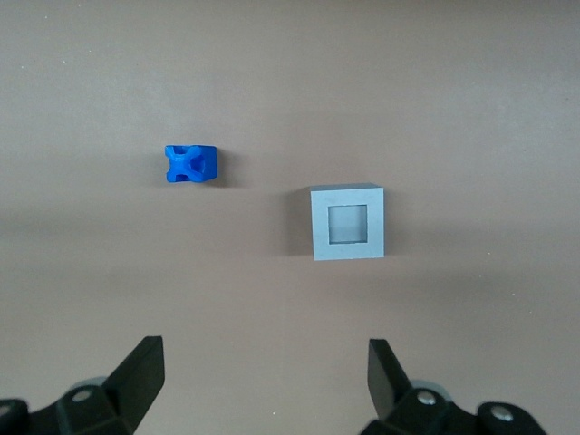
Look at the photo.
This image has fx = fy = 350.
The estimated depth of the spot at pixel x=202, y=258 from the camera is 52.7 centimeters.
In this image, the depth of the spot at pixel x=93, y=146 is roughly 49.9 centimeters.
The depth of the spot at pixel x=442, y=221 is 51.3 centimeters.
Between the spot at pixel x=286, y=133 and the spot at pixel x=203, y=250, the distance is 21.2 centimeters.
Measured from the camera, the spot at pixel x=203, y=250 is 52.4 centimeters away.
